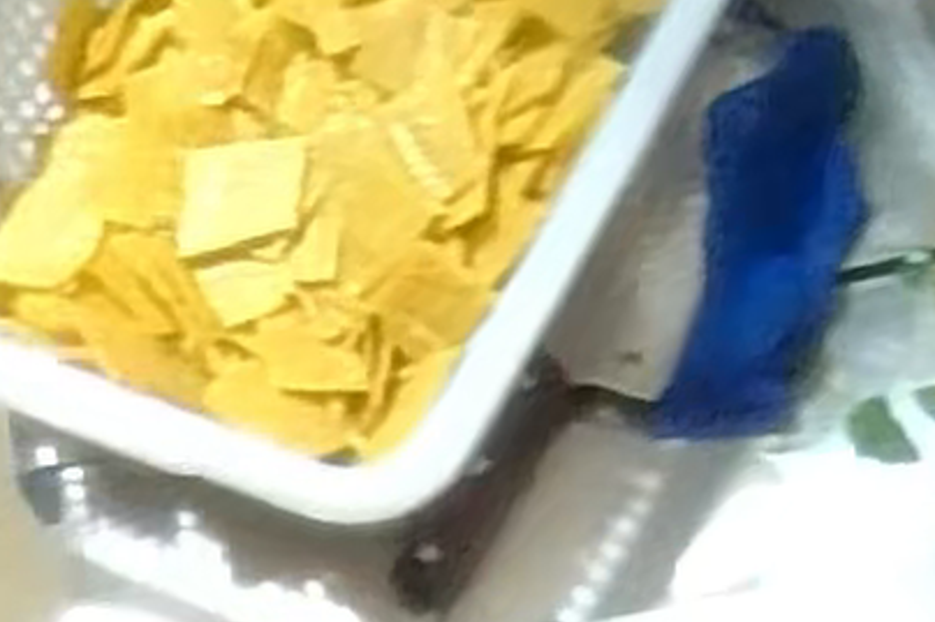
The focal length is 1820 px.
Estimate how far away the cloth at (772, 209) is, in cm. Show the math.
Opposite edges: (811, 25), (736, 438)
Actual size ~ 17.4 cm
Apparent size = sqrt((811 - 736)**2 + (438 - 25)**2) = 420 px
Distance from the camera = focal length * actual size / apparent size = 1820 * 17.4 / 420 = 75.4 cm
